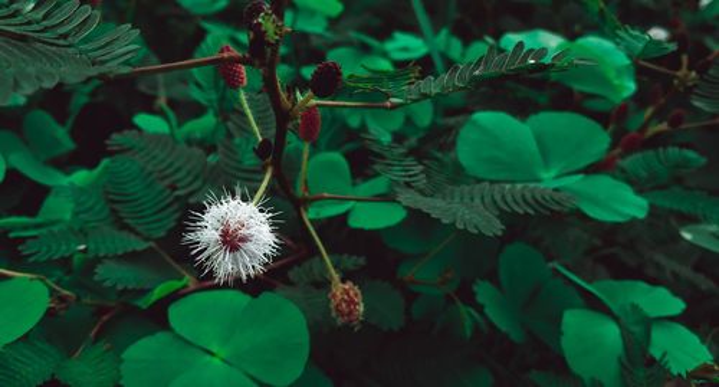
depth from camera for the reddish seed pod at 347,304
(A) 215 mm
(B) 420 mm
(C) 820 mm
A
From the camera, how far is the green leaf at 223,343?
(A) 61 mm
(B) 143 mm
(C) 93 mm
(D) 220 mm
D
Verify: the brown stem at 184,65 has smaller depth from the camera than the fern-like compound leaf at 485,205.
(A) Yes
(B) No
A
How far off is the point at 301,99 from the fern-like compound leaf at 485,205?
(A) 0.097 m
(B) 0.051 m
B
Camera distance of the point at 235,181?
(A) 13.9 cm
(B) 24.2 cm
B
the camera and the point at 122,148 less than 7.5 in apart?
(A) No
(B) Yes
A
